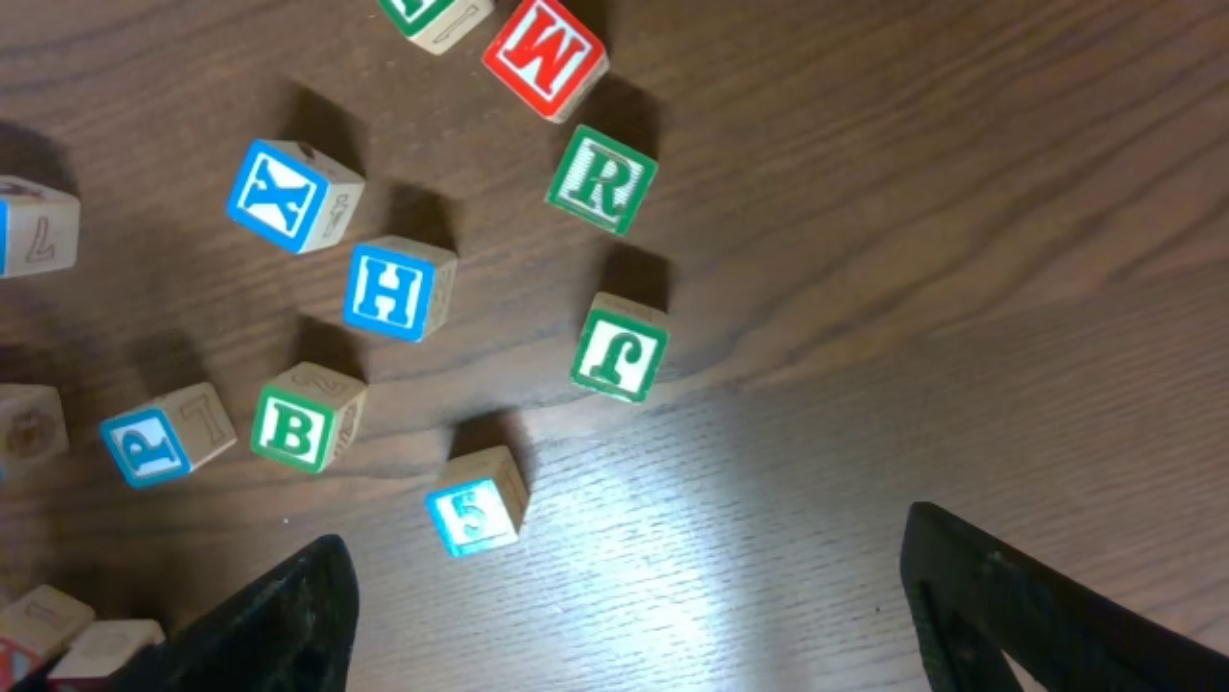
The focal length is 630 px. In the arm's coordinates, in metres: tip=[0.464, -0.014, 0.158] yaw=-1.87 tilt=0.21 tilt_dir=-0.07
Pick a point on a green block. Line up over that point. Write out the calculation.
Green block: at (603, 179)
Where the gripper would land: (628, 357)
Offset right in the picture ≈ -0.009 m
Offset up in the picture ≈ 0.062 m
Picture right, in the arm's axes = (cos(yaw), sin(yaw)) = (cos(-1.87), sin(-1.87)) = (-0.295, -0.956)
Picture up, in the arm's axes = (-sin(yaw), cos(yaw)) = (0.956, -0.295)
Move = offset right × picture right + offset up × picture up = -0.009 × (-0.295, -0.956) + 0.062 × (0.956, -0.295) = (0.062, -0.010) m
Goal = tip + move = (0.464, -0.014) + (0.062, -0.010) = (0.526, -0.024) m
Distance to move = √(0.062² + (-0.010)²) = 0.063 m
Lined up before moving (within 0.02 m)? 0.063 ≥ 0.02, so no
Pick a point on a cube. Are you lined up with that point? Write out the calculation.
Cube: at (481, 496)
Where the gripper would land: (628, 357)
Offset right in the picture ≈ -0.056 m
Offset up in the picture ≈ -0.058 m
Picture right, in the arm's axes = (cos(yaw), sin(yaw)) = (cos(-1.87), sin(-1.87)) = (-0.295, -0.956)
Picture up, in the arm's axes = (-sin(yaw), cos(yaw)) = (0.956, -0.295)
Move = offset right × picture right + offset up × picture up = -0.056 × (-0.295, -0.956) + (-0.058) × (0.956, -0.295) = (-0.039, 0.071) m
Goal = tip + move = (0.464, -0.014) + (-0.039, 0.071) = (0.425, 0.057) m
Distance to move = √((-0.039)² + 0.071²) = 0.081 m
Lined up (within 0.02 m)? 0.081 ≥ 0.02, so no
